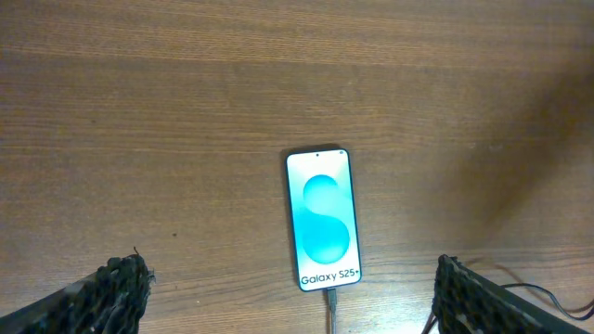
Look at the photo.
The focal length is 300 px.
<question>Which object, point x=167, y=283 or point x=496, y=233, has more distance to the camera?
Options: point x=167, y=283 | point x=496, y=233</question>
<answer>point x=496, y=233</answer>
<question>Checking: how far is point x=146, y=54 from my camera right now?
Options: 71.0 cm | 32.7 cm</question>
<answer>32.7 cm</answer>
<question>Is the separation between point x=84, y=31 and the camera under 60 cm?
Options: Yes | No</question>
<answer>Yes</answer>
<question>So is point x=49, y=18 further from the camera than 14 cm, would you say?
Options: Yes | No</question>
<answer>Yes</answer>
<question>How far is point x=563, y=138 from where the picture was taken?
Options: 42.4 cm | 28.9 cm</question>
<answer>42.4 cm</answer>
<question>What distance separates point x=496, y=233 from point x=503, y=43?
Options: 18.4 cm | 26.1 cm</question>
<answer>26.1 cm</answer>
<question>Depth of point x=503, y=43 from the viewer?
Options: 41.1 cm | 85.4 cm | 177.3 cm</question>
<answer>41.1 cm</answer>
